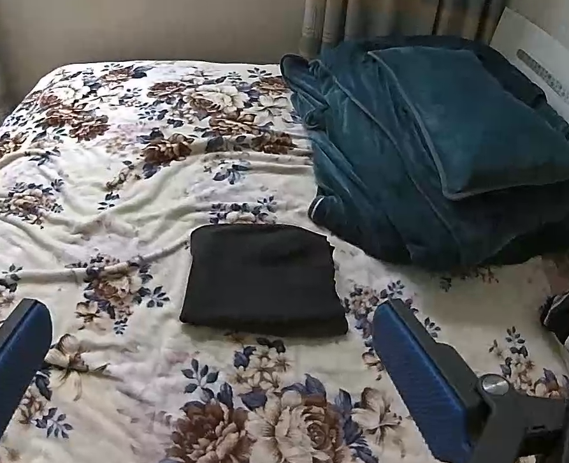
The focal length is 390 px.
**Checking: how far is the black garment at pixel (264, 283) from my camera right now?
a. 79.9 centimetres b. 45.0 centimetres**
a. 79.9 centimetres

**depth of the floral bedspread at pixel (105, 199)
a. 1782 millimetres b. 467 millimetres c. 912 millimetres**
c. 912 millimetres

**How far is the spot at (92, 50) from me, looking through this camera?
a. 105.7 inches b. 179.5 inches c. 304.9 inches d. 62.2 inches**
d. 62.2 inches

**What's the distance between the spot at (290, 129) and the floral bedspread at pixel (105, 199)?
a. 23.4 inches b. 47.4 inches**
a. 23.4 inches

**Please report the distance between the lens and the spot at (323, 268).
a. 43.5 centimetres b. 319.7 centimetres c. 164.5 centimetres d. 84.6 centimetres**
d. 84.6 centimetres

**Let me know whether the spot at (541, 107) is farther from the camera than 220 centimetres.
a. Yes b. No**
b. No

